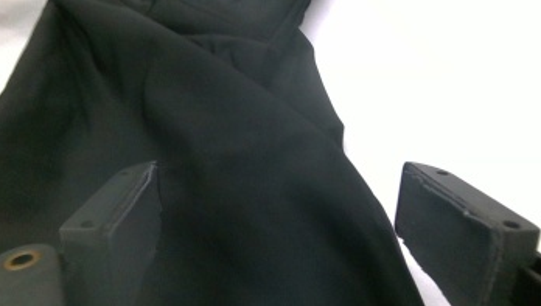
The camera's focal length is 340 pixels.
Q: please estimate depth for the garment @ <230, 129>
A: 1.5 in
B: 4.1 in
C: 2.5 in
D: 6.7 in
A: D
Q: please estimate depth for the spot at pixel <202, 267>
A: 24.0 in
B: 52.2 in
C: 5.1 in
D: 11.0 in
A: C
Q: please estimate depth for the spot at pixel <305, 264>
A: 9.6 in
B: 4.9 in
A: B
